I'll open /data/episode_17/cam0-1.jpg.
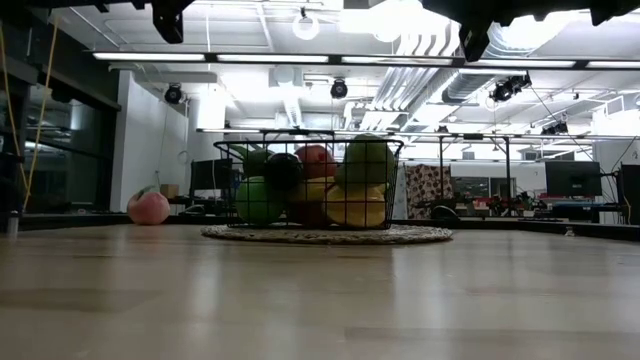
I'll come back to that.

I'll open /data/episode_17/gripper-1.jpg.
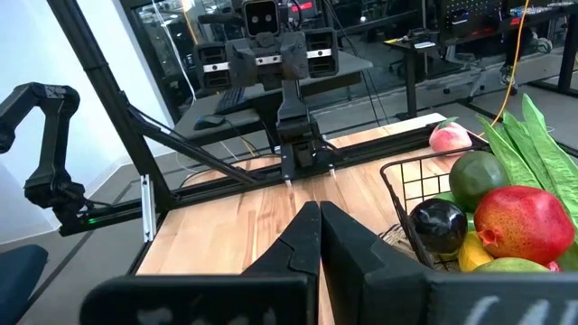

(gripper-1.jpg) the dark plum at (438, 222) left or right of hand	Right.
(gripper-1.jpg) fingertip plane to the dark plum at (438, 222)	18.0 centimetres.
